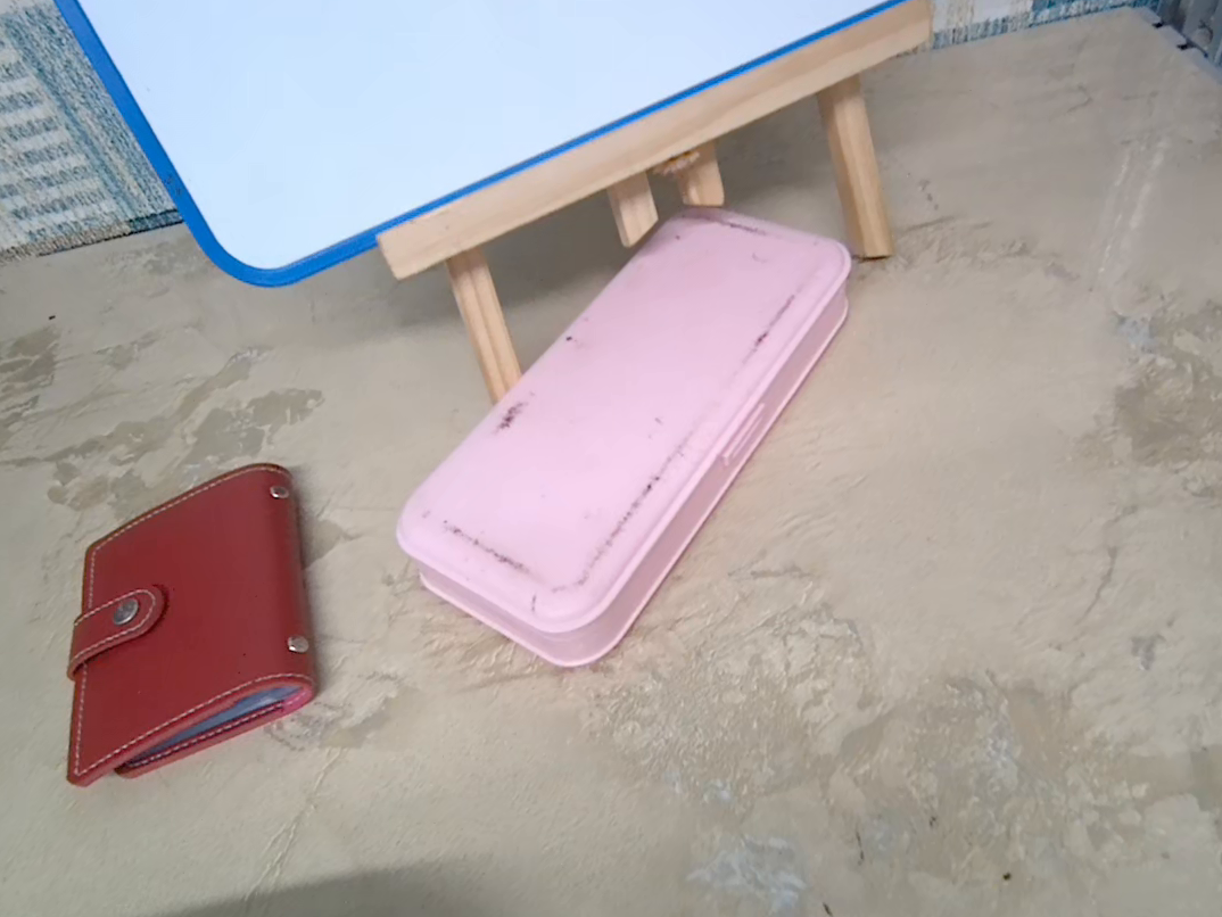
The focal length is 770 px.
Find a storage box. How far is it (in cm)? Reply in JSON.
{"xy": [544, 531], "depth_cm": 25.6}
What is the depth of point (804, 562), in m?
0.271
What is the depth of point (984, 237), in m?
0.356
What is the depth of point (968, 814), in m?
0.217
